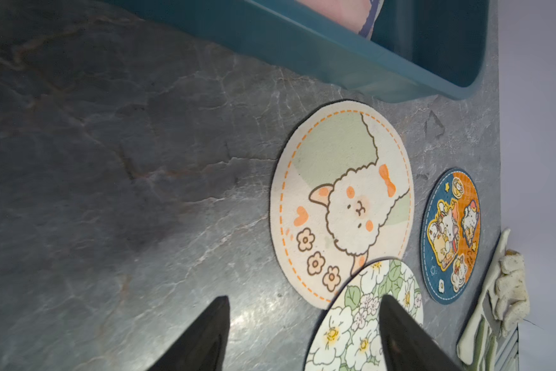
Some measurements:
After a 60 mm push forward along its pointing axis, is the end effector still shy of the alpaca coaster at pixel (341, 204)?

yes

Could you tell me how far to the left or right the alpaca coaster at pixel (341, 204) is from the fingers? (in millimeters) Just the number. Positive means left.

-39

